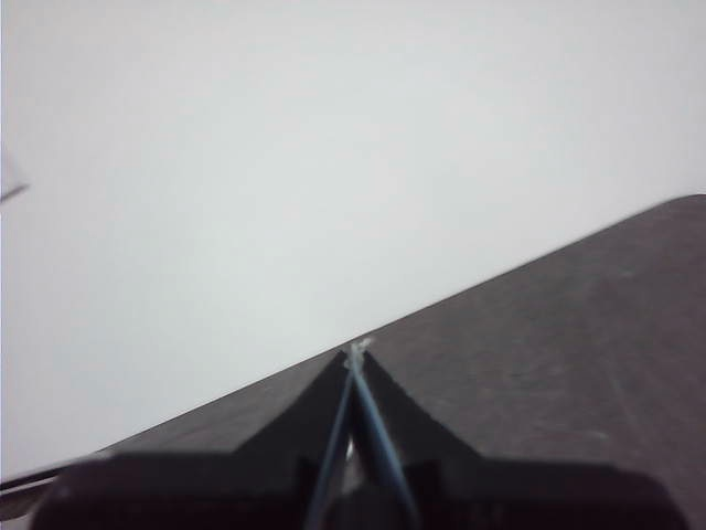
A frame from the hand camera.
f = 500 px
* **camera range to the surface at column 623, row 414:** 17.0 inches
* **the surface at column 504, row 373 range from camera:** 22.0 inches
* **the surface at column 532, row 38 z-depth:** 27.6 inches
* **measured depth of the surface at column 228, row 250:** 31.4 inches
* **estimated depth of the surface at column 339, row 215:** 30.7 inches
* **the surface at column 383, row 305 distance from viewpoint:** 32.3 inches
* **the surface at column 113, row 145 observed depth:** 29.7 inches
